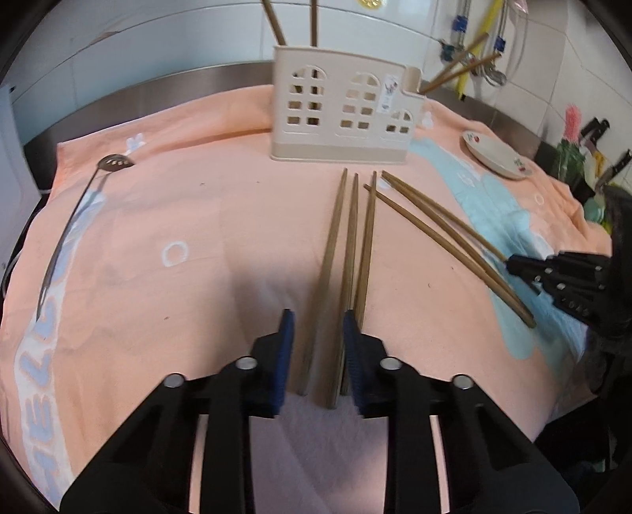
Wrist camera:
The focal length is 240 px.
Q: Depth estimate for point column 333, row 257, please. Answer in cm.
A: about 19.0 centimetres
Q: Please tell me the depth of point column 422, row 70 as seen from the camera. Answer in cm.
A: about 36.5 centimetres
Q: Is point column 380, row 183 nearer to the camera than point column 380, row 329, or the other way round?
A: point column 380, row 329
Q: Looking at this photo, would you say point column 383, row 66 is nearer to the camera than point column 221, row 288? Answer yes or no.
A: no
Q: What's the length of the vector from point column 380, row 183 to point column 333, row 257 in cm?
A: about 13.5 centimetres
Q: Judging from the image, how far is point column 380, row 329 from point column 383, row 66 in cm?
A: about 26.1 centimetres
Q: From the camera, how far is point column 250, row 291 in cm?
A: about 16.2 centimetres
